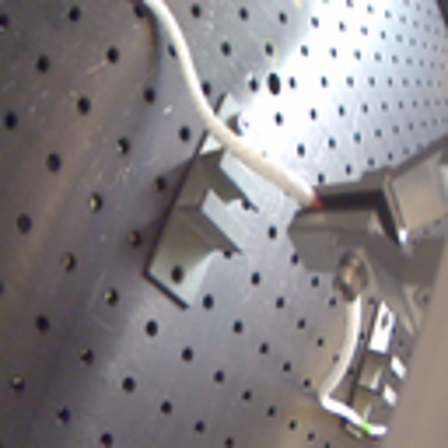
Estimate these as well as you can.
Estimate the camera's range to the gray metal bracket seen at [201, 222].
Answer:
approx. 0.171 metres
